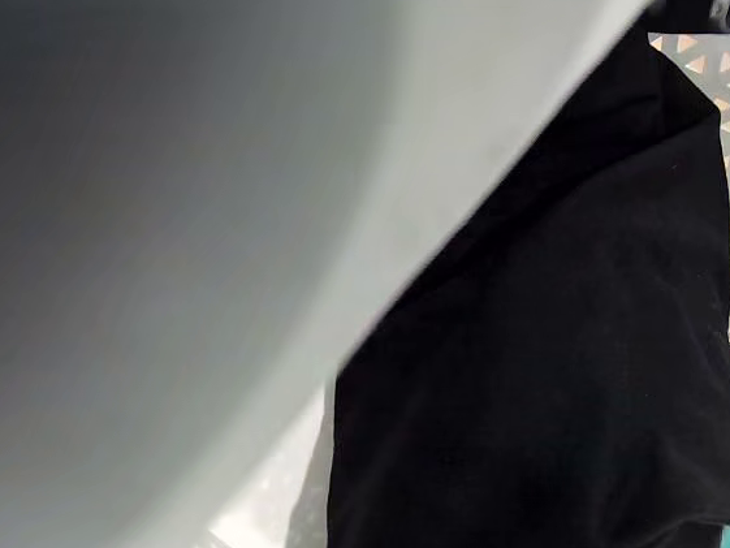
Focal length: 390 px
Of point (x=271, y=326) and point (x=138, y=180), the one in front from the camera's view is point (x=138, y=180).
Of point (x=76, y=371) and point (x=126, y=142), the one in front from the camera's view is point (x=126, y=142).
The distance of point (x=288, y=0) from point (x=271, y=326) is about 73mm.
Measured from the camera, point (x=124, y=414) is 85mm away.
The distance separating point (x=211, y=199) and point (x=124, y=414) is roughly 50mm.
The distance from point (x=76, y=371) to point (x=126, y=142) is 68mm.
The distance from the camera to point (x=211, y=199) comes out to 87mm.
Point (x=288, y=0) lies at roughly 80mm from the camera.
